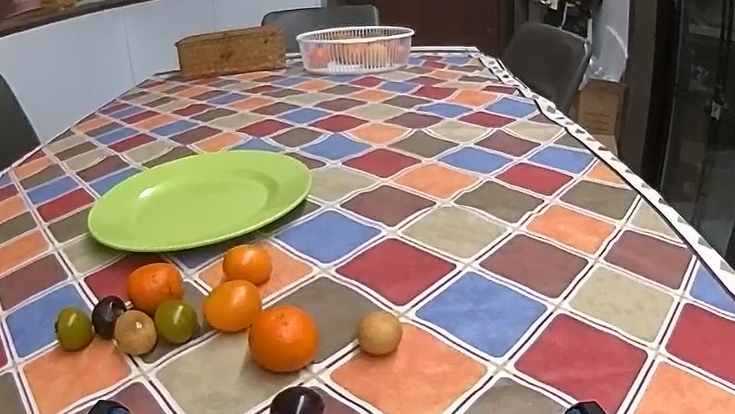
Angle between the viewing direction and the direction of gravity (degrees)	64
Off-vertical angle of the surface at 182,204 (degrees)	88
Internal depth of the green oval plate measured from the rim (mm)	15
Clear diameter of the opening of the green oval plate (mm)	191
